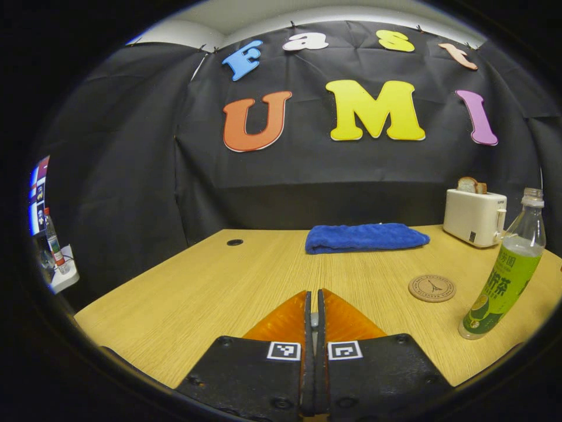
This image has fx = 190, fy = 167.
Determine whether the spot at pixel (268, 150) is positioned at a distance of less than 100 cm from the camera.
Yes
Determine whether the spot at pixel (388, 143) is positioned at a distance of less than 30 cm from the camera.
No
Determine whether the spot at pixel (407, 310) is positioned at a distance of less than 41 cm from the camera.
Yes
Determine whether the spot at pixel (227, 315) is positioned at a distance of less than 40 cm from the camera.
Yes
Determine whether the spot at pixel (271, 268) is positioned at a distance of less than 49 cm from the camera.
Yes
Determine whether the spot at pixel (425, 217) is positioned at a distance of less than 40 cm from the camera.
No
